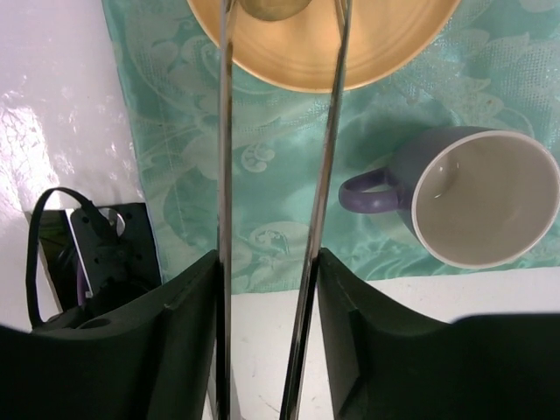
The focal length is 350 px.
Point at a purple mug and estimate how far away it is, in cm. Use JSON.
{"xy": [486, 197], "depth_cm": 22.9}
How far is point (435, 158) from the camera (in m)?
0.19
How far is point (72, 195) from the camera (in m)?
0.30
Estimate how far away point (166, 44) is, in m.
0.26
